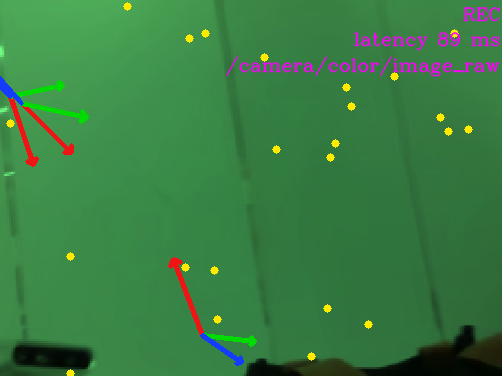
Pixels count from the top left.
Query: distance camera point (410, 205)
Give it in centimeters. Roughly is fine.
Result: About 66 cm.
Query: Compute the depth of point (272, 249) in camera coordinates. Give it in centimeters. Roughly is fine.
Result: About 71 cm.
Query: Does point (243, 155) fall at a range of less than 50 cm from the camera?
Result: Nope.
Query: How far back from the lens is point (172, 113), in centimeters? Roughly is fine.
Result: About 73 cm.
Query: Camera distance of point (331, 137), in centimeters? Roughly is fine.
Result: About 73 cm.
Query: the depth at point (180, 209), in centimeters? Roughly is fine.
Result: About 72 cm.
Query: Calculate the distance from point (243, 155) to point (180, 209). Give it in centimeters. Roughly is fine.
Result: About 11 cm.
